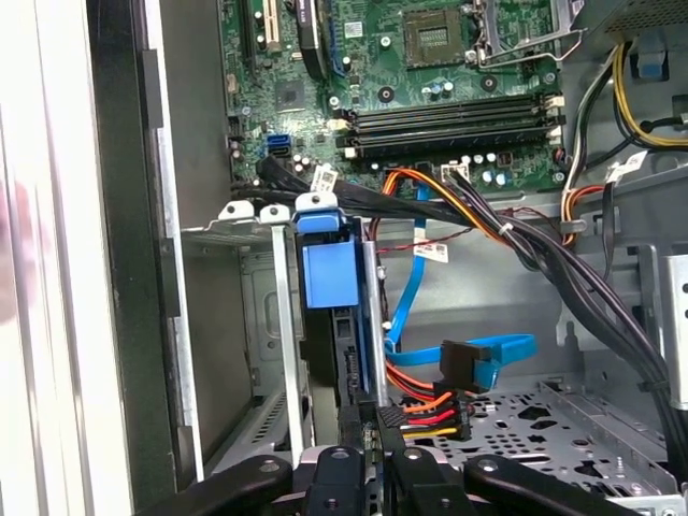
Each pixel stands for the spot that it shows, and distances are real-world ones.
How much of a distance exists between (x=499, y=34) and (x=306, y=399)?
28.8 cm

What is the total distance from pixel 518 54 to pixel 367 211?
0.566ft

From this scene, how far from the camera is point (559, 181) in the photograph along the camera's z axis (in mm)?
306

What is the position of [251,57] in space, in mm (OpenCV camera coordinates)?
(-68, -154, 318)

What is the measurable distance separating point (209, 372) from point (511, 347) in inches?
6.25

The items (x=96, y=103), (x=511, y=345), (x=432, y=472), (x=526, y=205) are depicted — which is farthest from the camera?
(x=526, y=205)

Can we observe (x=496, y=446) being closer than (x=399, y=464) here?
No

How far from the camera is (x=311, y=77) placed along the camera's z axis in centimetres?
29.5

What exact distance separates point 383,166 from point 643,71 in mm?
206

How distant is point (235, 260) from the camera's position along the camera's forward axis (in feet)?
1.066

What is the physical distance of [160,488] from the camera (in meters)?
0.166

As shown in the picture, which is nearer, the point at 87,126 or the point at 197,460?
the point at 197,460

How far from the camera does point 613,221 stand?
0.242m

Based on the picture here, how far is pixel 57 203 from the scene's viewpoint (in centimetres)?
35.4

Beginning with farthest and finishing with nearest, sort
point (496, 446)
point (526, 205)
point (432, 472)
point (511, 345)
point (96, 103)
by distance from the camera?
1. point (526, 205)
2. point (496, 446)
3. point (511, 345)
4. point (96, 103)
5. point (432, 472)

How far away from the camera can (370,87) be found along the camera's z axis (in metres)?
0.316

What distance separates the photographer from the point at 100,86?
0.544 feet

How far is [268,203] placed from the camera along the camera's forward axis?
292mm

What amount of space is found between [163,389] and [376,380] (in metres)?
0.088

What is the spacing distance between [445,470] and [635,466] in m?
0.153

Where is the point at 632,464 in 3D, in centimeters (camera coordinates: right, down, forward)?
(13.9, 9.6, 20.1)

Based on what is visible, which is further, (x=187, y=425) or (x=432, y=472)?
(x=187, y=425)

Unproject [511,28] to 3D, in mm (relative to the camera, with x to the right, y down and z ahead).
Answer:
(123, -171, 307)
